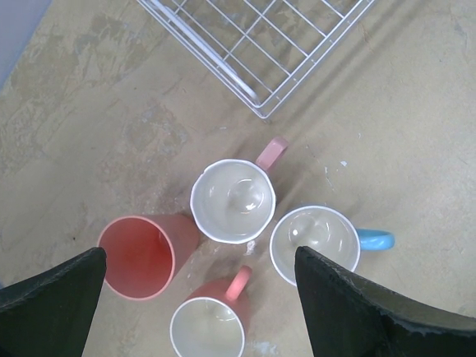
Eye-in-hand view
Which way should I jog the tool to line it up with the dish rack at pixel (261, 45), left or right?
Right

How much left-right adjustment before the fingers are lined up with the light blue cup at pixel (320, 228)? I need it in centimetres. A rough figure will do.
Right: 14 cm

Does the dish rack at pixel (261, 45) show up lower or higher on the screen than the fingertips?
Higher

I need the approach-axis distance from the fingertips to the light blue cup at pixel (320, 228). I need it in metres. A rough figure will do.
0.16 m

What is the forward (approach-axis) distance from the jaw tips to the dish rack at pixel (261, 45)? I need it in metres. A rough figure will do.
0.33 m

